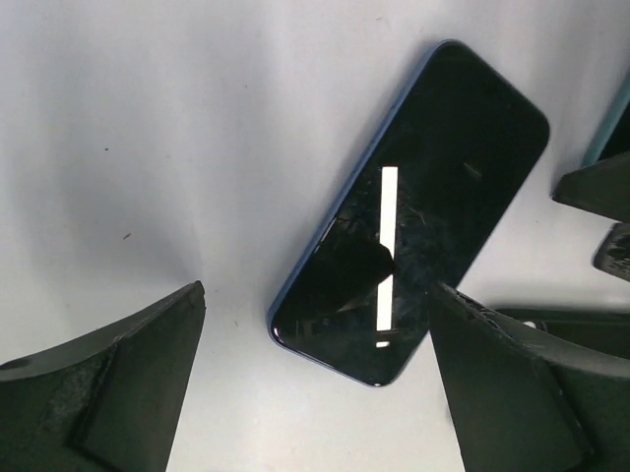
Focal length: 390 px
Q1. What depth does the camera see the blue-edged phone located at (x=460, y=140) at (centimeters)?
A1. approximately 16.5 centimetres

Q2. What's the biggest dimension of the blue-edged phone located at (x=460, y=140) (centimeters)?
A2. approximately 14.7 centimetres

